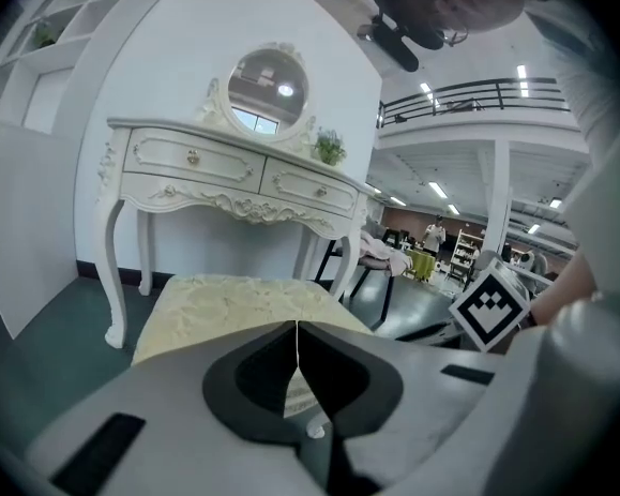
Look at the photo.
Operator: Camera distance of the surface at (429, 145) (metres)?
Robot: 2.496 metres
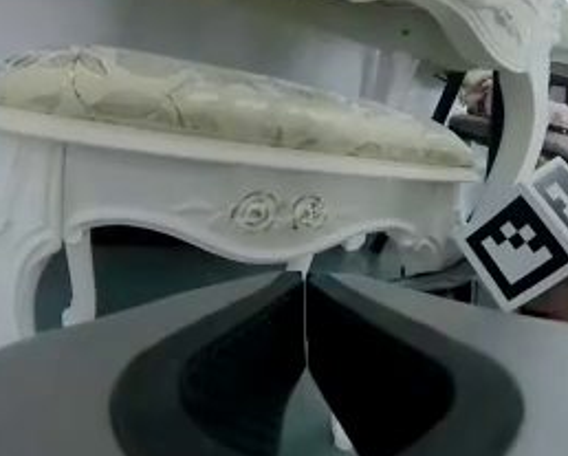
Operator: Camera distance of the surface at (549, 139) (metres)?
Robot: 0.539 metres
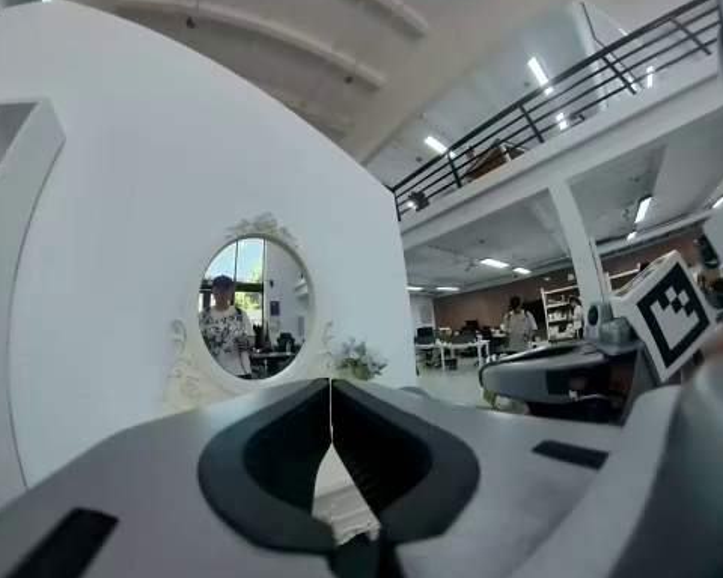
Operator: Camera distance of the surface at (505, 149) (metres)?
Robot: 2.870 metres
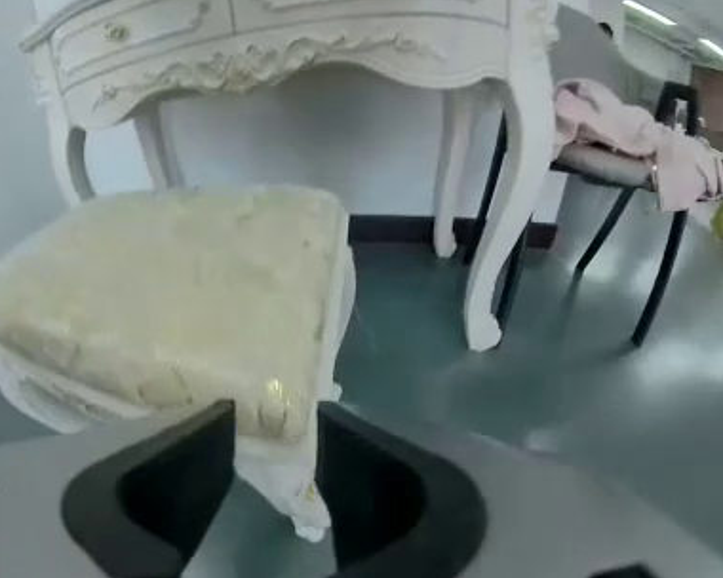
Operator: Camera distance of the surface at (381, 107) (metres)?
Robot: 0.758 metres
